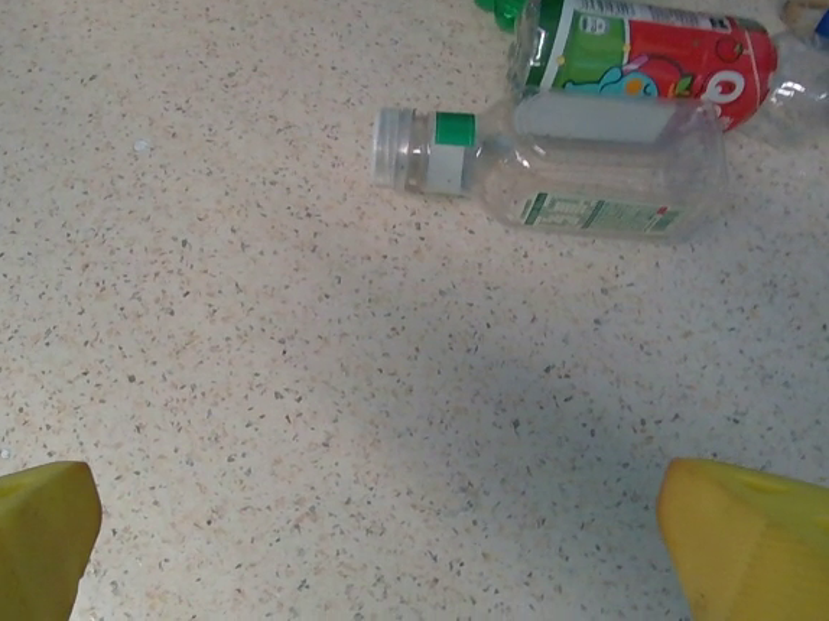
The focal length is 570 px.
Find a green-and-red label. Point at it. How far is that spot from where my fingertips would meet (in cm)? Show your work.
Where the fingertips would meet: pixel (377, 490), depth ≈ 9.3 cm
Green-and-red label: pixel (613, 46), depth ≈ 27.5 cm
Forward = object depth - fingertip depth = 27.5 - 9.3 = 18.2 cm
Right of the fingertips ≈ 11.8 cm
Down from the fingertips ≈ -14.9 cm
Total distance = √(forward² + right² + down²) = √(18.2² + 11.8² + (-14.9)²) = 26.3 cm
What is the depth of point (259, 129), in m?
0.328
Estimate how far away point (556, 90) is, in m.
0.281
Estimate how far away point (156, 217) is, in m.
0.304
